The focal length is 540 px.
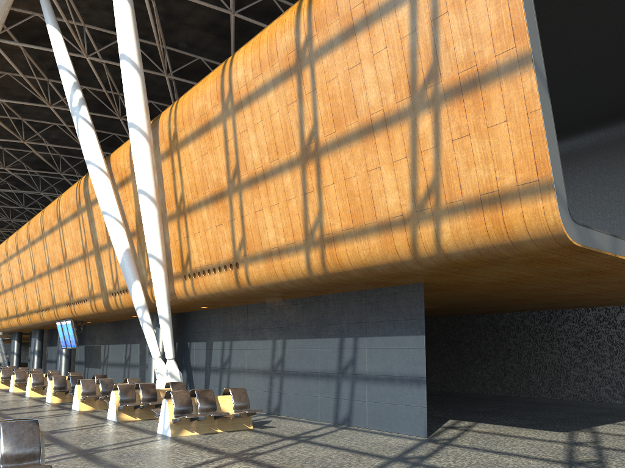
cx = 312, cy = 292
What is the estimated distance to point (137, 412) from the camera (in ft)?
43.3

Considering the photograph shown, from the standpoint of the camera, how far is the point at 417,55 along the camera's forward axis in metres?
7.94

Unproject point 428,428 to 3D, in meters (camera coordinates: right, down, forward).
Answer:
(2.53, 2.97, 11.76)

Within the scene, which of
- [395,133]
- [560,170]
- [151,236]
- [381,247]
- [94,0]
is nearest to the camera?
[560,170]

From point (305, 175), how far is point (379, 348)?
13.1 ft

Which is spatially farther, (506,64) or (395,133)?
(395,133)

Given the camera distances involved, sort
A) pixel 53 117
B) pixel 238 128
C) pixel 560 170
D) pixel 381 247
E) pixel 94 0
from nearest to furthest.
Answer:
pixel 560 170
pixel 381 247
pixel 238 128
pixel 94 0
pixel 53 117

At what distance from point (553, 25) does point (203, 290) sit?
10.1 m

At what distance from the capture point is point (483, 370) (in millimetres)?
21443

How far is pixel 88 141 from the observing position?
16.7 metres

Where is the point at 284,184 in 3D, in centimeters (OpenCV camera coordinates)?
(-56, -217, 1078)

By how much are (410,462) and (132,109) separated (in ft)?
36.4

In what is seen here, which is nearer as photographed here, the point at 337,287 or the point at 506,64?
the point at 506,64

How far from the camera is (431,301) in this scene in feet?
48.5

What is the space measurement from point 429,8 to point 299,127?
3273 millimetres

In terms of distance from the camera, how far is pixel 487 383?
69.8ft

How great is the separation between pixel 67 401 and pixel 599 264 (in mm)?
16142

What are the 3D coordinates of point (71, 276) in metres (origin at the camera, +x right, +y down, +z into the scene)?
(-10.00, -0.66, 22.29)

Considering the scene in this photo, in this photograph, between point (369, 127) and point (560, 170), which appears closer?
point (560, 170)

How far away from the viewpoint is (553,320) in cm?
1938

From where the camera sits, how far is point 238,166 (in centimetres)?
1187

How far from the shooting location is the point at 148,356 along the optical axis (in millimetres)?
19099

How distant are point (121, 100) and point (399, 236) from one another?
31.3 m
